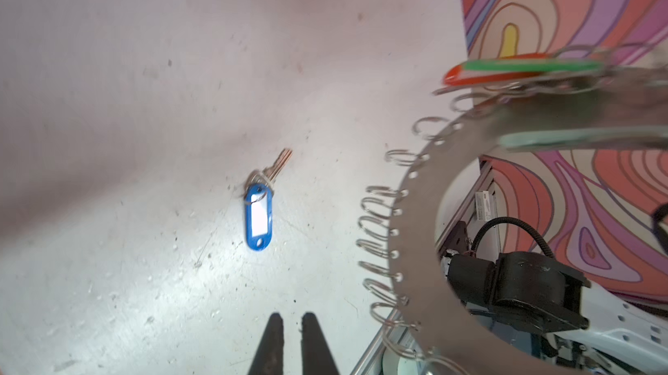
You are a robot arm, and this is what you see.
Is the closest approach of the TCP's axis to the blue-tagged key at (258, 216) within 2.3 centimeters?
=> no
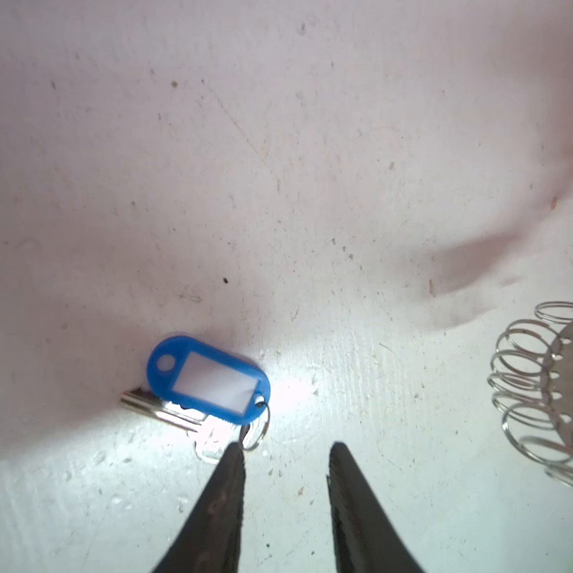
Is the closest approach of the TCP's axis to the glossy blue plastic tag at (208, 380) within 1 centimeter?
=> no
